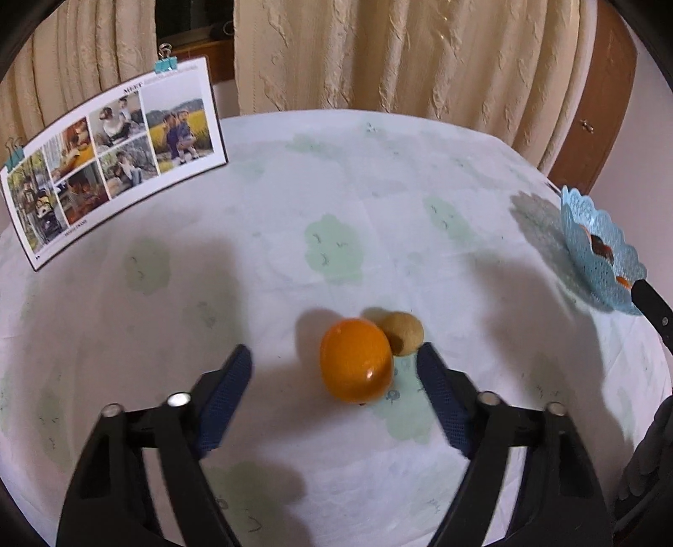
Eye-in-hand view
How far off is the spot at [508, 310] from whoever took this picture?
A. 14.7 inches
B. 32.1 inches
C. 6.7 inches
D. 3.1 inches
C. 6.7 inches
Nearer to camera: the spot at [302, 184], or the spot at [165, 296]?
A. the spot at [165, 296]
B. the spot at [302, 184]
A. the spot at [165, 296]
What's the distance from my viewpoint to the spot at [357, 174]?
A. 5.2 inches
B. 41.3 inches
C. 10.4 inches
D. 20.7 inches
C. 10.4 inches
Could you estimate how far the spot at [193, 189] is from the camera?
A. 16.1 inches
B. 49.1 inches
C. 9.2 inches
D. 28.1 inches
C. 9.2 inches
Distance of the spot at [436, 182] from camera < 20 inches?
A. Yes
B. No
A. Yes
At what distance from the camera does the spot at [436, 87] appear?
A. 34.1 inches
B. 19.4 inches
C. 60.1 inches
B. 19.4 inches
